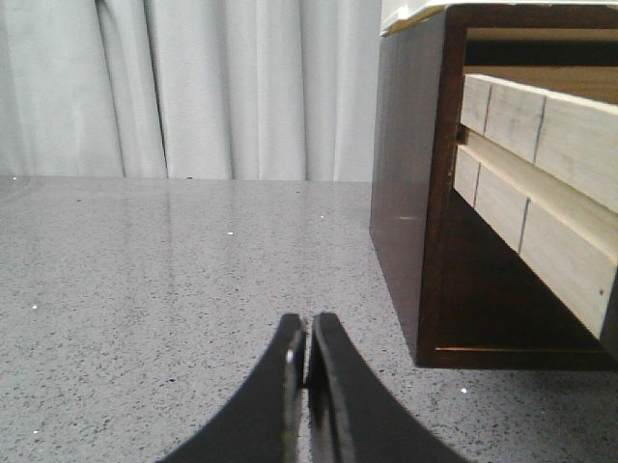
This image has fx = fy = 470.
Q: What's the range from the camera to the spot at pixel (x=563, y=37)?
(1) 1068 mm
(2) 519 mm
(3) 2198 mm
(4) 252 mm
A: 4
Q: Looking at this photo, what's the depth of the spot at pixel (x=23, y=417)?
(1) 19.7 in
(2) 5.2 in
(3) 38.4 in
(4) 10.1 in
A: 4
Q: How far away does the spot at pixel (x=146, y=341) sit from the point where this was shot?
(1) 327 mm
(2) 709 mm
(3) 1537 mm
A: 1
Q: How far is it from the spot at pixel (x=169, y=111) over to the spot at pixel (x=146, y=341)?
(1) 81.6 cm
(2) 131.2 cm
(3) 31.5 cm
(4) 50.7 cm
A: 4
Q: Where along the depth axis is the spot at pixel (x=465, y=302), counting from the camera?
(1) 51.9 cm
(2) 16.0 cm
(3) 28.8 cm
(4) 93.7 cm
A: 3
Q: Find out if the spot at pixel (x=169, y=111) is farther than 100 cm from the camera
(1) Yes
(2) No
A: 2
